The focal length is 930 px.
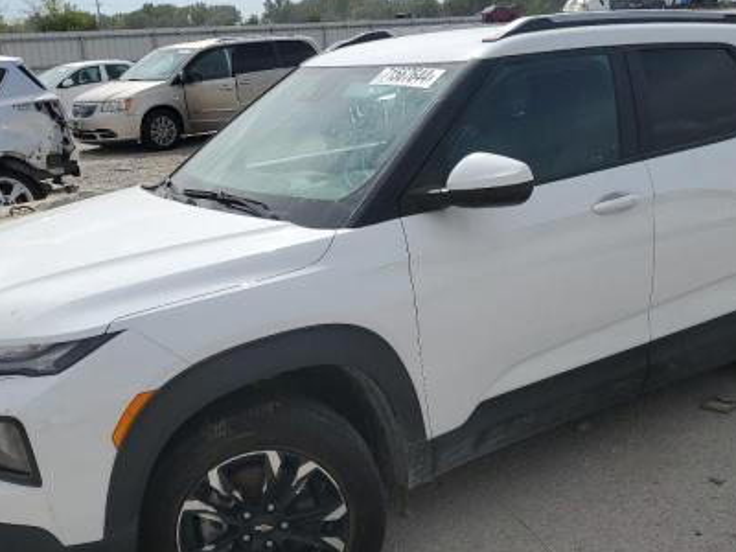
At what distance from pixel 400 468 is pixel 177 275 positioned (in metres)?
1.02

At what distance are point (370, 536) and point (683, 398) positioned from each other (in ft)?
7.22

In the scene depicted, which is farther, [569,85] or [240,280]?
[569,85]

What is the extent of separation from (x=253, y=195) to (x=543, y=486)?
5.50ft

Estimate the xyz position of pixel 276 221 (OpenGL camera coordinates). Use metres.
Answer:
(-0.30, 0.18, -3.12)

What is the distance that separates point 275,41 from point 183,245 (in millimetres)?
14358

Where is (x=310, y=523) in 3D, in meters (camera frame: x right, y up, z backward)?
(-0.18, -0.78, -2.94)

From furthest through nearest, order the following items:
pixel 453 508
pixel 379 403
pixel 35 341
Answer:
1. pixel 453 508
2. pixel 379 403
3. pixel 35 341

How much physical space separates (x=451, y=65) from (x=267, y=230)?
961 millimetres

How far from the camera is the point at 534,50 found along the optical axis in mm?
3518

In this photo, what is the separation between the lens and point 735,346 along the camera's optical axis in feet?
13.5

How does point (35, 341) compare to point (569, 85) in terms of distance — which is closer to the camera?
point (35, 341)

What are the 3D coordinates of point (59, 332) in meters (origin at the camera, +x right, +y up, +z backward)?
(-0.83, -0.15, -2.57)

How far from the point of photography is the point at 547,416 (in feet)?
11.5

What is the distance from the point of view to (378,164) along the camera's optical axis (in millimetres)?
3187

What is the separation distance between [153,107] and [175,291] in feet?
43.5

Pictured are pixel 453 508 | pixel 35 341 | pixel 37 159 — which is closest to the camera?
pixel 35 341

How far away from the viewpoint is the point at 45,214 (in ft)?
12.9

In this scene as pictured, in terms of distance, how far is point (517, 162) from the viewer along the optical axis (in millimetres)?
2993

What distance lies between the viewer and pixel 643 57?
12.5ft

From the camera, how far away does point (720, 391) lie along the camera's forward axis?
463 centimetres

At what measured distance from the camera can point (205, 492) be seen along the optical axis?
9.10 ft

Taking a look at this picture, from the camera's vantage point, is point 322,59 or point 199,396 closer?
point 199,396
